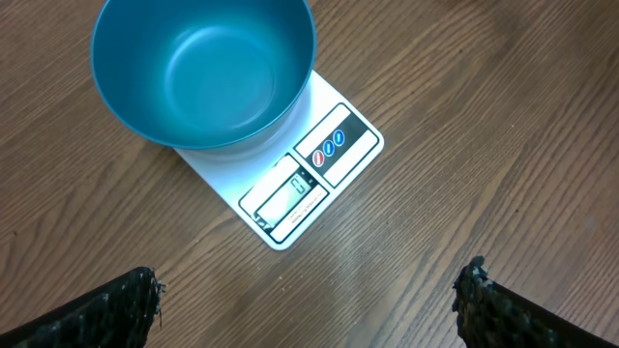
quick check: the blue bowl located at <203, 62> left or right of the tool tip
Confirmed: left.
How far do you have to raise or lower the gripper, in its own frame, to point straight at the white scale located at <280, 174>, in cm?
The gripper should go 5.8cm down.
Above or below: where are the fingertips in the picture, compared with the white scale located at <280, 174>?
In the picture, the fingertips are below the white scale located at <280, 174>.
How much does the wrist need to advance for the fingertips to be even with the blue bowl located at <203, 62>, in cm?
I'd say 24.2cm.
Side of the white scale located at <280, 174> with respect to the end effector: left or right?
Left, as far as I can tell.
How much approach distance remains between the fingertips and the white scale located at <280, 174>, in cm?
I'd say 19.5cm.
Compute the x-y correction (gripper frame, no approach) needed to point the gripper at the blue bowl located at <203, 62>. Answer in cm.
It's 10.1cm left and 3.7cm up.
